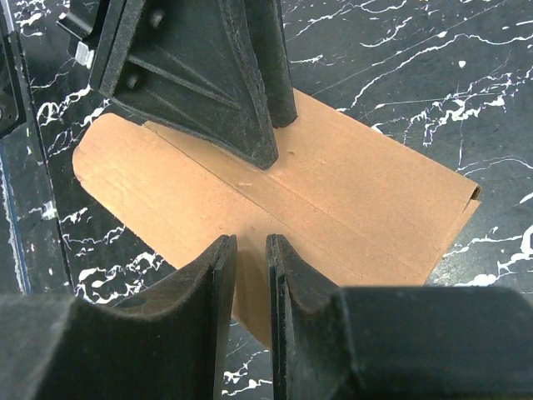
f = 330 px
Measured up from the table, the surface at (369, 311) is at 223 millimetres.
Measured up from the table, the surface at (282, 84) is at 95 millimetres.
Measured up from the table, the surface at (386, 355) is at 224 millimetres.
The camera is 258 millimetres above the table.
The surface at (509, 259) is 0 millimetres above the table.
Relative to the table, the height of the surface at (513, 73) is 0 millimetres.
